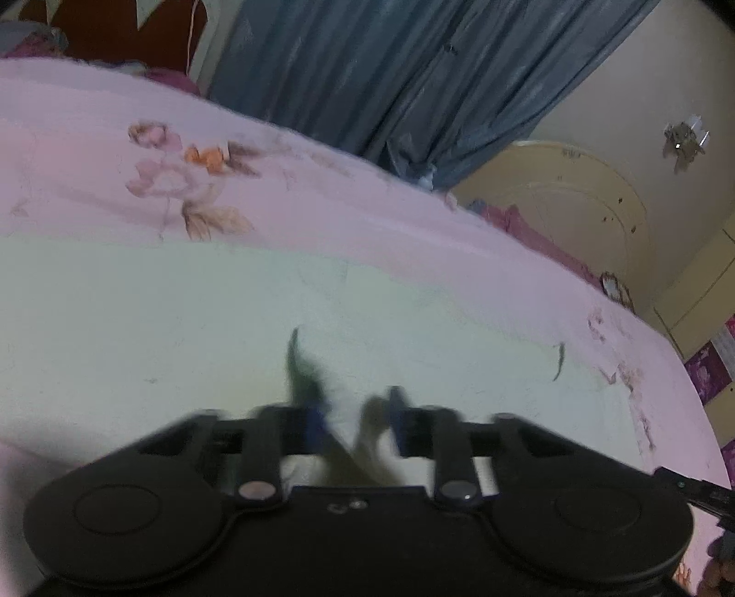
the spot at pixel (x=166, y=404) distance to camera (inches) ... 4.7
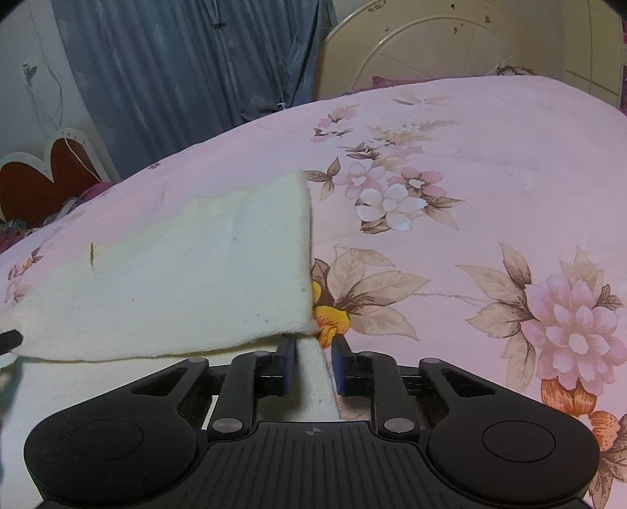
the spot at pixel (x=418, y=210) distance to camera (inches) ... 8.5
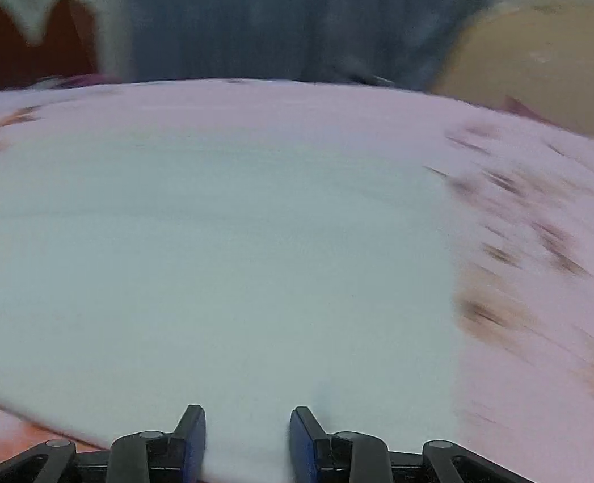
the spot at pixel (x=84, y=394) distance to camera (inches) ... 5.9
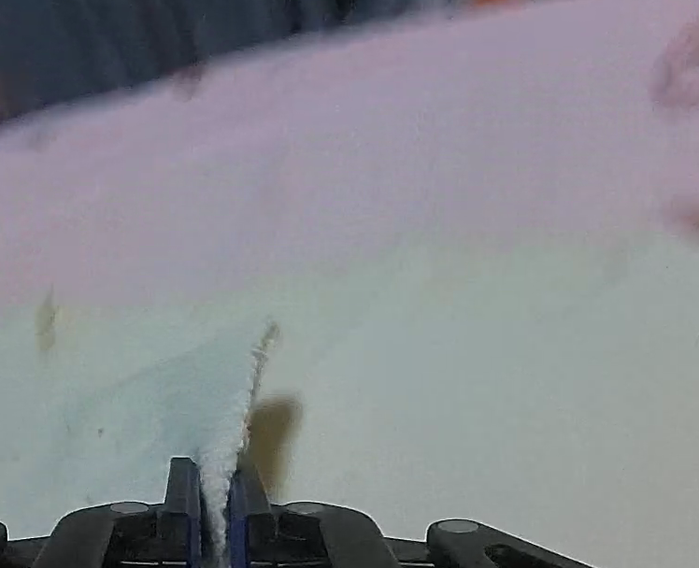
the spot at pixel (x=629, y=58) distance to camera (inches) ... 14.2
